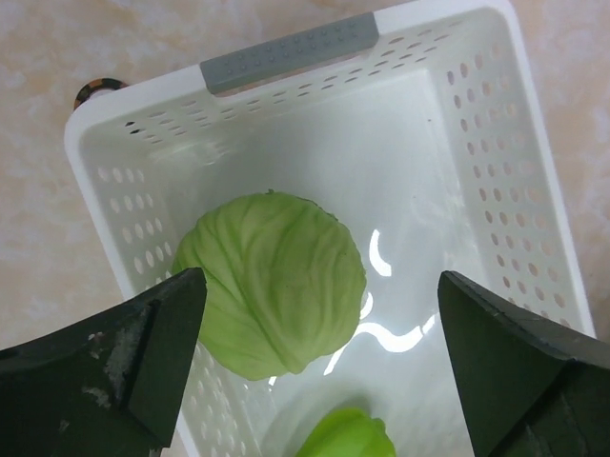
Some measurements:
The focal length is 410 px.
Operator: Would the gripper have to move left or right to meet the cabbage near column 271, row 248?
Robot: left
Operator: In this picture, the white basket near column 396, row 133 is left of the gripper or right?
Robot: right
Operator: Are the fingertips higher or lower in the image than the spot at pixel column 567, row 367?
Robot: higher
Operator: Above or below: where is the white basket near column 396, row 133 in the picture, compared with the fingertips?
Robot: above
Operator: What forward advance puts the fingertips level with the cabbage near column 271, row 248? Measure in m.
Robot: 0.033
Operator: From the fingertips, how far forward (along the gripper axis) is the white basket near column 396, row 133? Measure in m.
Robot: 0.140
